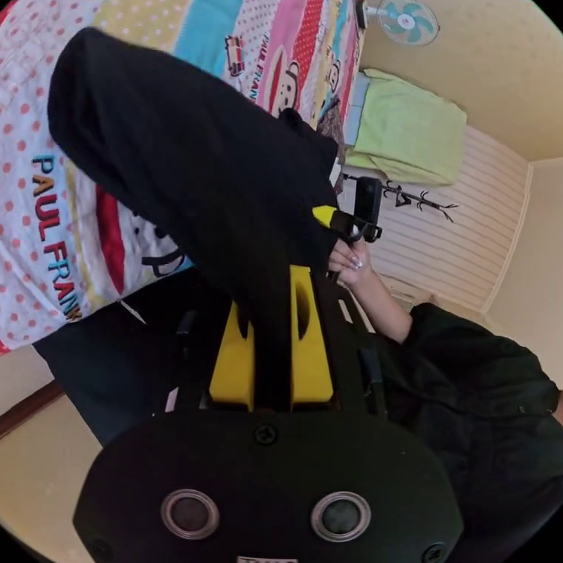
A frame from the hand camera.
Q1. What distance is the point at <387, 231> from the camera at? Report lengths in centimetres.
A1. approximately 229.1 cm

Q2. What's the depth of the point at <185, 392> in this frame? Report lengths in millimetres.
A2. approximately 62 mm

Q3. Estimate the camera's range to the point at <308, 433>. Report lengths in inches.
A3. approximately 1.9 in

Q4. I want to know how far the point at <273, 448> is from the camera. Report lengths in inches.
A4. approximately 1.7 in

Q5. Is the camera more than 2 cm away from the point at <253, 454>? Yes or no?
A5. yes

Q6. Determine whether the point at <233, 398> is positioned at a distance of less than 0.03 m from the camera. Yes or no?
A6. no

